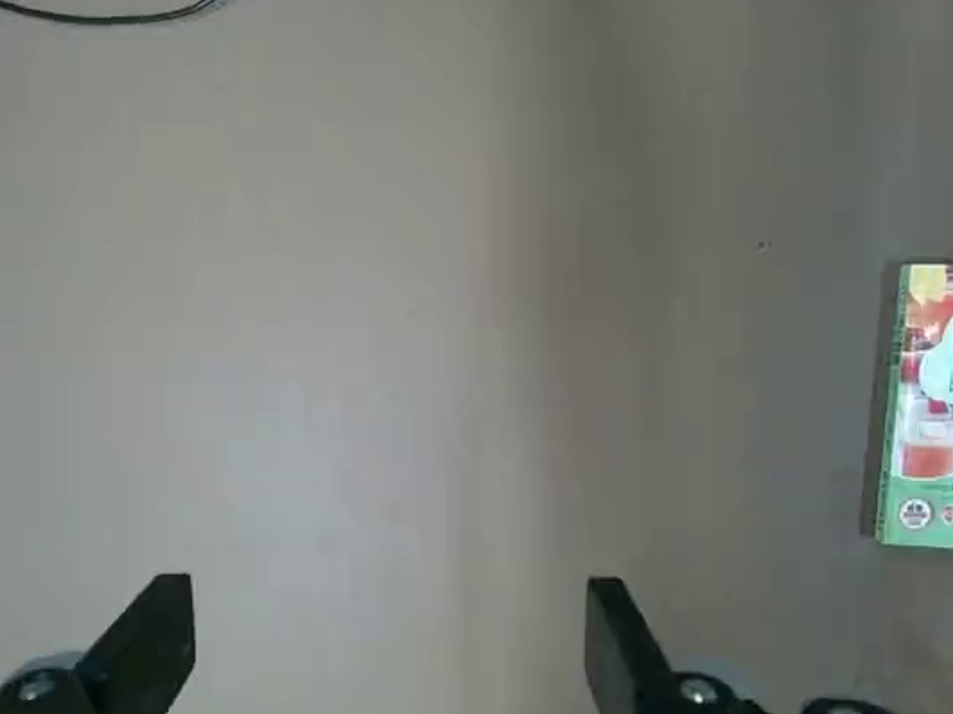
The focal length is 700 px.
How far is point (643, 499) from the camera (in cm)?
60.2
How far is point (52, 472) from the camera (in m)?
0.61
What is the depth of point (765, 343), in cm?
58.7
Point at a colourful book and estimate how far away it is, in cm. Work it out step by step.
Location: (935, 438)
Endpoints: (934, 262), (934, 546)
Size in the image = 546 - 262 = 284 px
True size ≈ 24.1 cm
Distance = focal length × true size / size in the image = 700 × 24.1 / 284 = 59.4 cm
